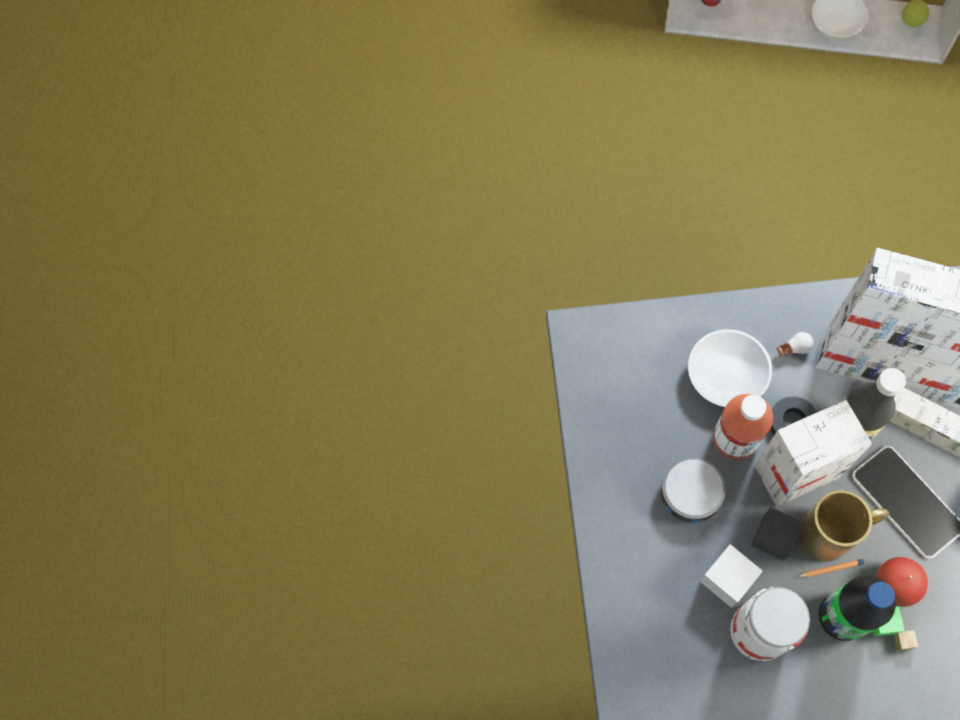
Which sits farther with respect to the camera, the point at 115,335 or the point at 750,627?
the point at 115,335

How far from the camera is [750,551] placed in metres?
1.553

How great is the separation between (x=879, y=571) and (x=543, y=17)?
1.783m

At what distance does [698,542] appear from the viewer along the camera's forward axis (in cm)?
156.1

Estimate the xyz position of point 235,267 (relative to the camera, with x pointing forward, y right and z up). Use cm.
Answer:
(263.6, -56.3, 21.3)

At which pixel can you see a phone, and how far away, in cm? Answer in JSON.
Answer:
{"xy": [908, 502], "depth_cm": 155.8}

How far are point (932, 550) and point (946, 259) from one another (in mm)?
1209

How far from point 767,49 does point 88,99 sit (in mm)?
1664

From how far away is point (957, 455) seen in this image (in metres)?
1.582

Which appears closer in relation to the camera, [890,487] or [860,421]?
[860,421]

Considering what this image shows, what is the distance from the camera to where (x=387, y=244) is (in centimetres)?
263.7

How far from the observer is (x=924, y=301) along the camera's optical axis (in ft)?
4.485

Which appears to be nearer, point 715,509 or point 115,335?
point 715,509

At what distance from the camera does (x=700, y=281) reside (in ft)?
8.417

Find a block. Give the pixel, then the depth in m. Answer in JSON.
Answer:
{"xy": [905, 640], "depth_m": 1.482}

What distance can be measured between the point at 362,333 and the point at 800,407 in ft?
3.946

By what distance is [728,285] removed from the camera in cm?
255.9

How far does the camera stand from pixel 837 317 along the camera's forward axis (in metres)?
1.562

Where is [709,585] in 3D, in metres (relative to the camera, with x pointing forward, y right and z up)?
(1.521, 0.305, -0.300)
